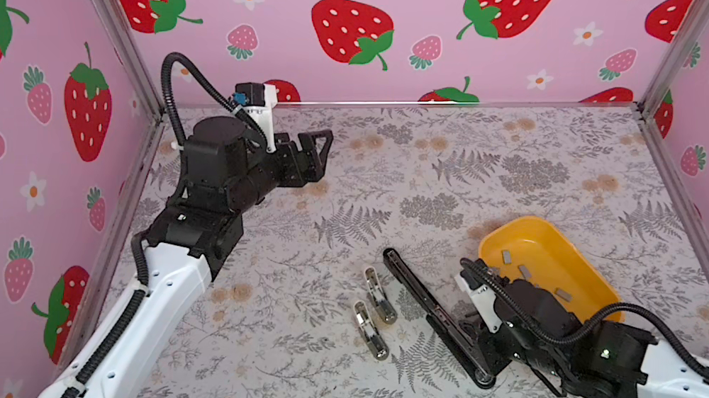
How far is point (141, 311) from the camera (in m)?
0.474
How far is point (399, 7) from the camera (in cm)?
107.7
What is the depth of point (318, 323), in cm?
90.4
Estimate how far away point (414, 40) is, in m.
1.138
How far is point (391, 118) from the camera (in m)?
1.213
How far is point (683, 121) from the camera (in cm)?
117.7
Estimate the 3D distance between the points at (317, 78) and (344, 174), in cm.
25.0
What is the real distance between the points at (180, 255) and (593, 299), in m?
0.706
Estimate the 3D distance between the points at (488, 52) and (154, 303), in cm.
89.2
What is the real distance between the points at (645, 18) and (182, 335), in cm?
110.9
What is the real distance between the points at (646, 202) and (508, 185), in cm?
28.1
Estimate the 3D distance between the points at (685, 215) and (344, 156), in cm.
73.8
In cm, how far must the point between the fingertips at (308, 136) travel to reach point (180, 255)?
29.8
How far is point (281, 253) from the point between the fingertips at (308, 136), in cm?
32.0
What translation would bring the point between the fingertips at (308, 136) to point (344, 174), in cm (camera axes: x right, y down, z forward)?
3.4, 6.9, 33.9
